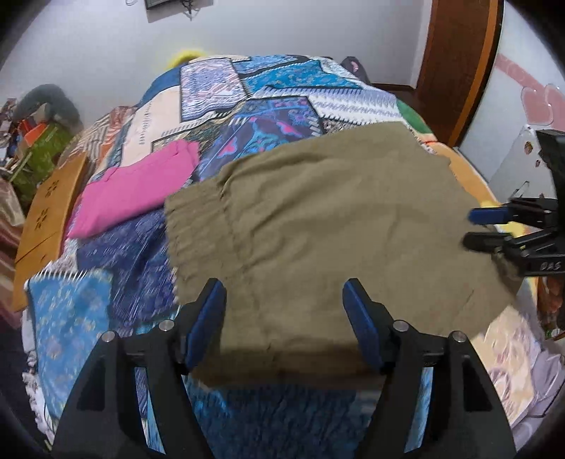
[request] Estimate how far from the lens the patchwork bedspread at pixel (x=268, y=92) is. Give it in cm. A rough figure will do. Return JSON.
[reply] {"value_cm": 34}
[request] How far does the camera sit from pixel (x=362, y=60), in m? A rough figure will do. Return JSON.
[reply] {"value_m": 1.37}
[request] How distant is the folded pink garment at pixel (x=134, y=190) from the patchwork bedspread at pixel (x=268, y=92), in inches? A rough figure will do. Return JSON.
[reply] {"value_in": 11}
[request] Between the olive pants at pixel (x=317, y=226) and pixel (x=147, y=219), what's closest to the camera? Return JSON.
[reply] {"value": "olive pants at pixel (x=317, y=226)"}
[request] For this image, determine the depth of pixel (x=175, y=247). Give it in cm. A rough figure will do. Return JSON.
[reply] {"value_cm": 14}
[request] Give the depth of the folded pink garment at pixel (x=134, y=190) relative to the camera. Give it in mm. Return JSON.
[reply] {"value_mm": 278}
